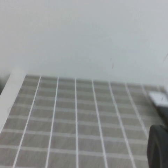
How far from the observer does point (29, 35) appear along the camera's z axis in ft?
1.862

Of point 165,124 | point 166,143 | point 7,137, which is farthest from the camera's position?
point 165,124

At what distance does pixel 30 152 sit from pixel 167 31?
45.8 cm

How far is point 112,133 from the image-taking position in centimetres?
45.1

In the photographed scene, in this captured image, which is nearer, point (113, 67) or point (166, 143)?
point (166, 143)

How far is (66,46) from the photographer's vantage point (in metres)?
0.588

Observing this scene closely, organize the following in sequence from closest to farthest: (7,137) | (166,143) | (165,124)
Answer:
(166,143) → (7,137) → (165,124)

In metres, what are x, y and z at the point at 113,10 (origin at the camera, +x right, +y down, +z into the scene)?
(0.075, -0.187, 0.542)

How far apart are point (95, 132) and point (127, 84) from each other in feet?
0.909

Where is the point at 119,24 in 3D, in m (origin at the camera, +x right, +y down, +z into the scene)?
(0.094, -0.156, 0.562)

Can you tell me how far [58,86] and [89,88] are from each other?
0.091 meters

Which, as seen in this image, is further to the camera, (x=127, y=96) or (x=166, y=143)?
(x=127, y=96)

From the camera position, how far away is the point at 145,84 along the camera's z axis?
0.658m

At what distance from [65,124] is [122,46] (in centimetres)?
27.8

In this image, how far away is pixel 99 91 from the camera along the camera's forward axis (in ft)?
2.012

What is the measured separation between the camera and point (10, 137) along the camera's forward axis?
0.399m

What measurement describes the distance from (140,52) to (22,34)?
0.327 metres

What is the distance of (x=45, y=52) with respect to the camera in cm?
59.4

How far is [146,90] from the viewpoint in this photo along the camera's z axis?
661mm

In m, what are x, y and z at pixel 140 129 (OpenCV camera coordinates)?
(0.129, 0.102, 0.480)

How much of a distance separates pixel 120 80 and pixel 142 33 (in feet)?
0.499

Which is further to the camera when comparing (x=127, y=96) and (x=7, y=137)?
(x=127, y=96)

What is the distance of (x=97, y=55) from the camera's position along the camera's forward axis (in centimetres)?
60.5
